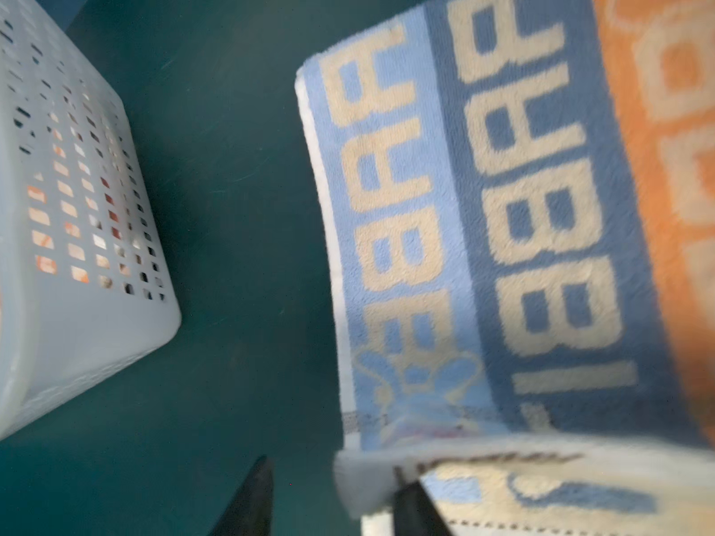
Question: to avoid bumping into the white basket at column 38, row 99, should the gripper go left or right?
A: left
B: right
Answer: B

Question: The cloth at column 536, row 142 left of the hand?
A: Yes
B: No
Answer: B

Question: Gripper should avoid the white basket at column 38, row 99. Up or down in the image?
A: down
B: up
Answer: A

